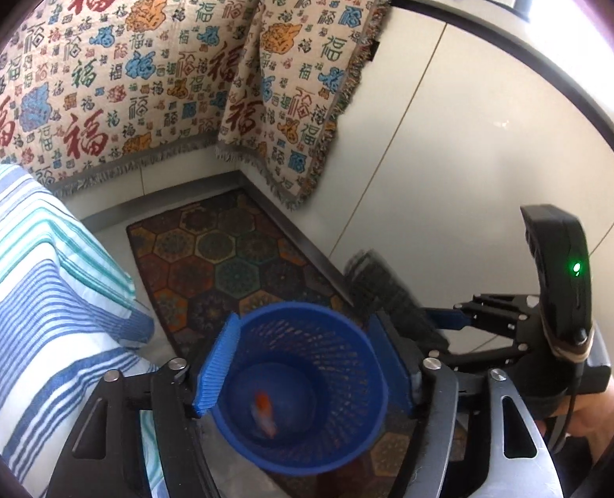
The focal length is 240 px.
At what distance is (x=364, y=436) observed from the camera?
10.06 inches

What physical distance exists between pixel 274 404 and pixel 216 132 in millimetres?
735

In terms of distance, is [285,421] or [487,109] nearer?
[487,109]

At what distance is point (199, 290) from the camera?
1.955 ft

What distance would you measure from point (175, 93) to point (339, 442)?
0.795 meters

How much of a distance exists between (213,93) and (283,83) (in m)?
0.219

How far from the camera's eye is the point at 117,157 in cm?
44.2

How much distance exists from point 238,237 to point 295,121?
412 millimetres

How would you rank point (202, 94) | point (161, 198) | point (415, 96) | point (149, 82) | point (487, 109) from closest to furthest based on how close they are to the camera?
1. point (487, 109)
2. point (415, 96)
3. point (149, 82)
4. point (202, 94)
5. point (161, 198)

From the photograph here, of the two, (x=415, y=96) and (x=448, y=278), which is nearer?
(x=415, y=96)

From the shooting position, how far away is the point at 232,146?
60.7 cm

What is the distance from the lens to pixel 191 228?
715mm

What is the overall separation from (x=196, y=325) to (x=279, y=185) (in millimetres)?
420

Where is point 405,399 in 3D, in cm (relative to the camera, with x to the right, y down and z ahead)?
(3.4, 5.1, 6.7)

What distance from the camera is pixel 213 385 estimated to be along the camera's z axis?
0.078 m

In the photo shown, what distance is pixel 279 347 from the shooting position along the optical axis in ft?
1.566

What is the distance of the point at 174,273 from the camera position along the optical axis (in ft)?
1.968

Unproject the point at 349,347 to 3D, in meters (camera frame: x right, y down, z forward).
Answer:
(0.074, 0.172, 0.395)

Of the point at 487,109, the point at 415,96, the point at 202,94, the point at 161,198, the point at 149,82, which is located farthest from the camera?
the point at 161,198

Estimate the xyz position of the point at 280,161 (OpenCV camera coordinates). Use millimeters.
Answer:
(-65, -218, 576)

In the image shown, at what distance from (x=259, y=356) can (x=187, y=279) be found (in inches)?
11.76

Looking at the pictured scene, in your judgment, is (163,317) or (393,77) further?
(163,317)

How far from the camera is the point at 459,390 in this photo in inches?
2.49
